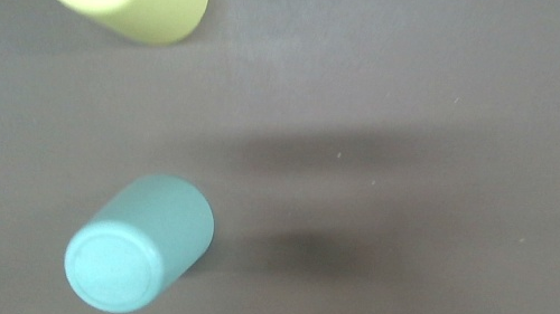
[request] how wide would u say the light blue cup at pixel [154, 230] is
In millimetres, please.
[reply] 61 millimetres
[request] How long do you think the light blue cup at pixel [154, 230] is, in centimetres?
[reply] 10.2 centimetres
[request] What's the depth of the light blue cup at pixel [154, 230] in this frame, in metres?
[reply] 0.249 metres
